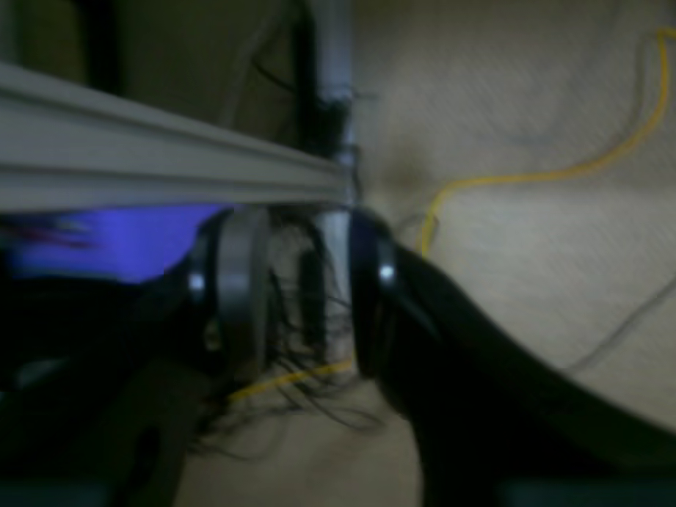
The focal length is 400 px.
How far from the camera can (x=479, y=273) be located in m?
0.84

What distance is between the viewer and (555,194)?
0.78 metres

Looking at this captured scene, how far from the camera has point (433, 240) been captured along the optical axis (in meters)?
0.85

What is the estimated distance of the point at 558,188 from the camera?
778 millimetres

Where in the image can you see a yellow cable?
[568,173]

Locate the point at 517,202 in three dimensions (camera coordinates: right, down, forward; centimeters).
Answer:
(34.0, -9.6, 79.8)

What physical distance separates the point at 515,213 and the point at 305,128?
0.44m

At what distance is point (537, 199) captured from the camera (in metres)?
0.79

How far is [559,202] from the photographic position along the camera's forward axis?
0.78 metres

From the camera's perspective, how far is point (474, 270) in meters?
0.84

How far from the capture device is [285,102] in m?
0.80

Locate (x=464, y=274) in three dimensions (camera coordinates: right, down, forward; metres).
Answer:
(0.256, 0.042, 0.843)
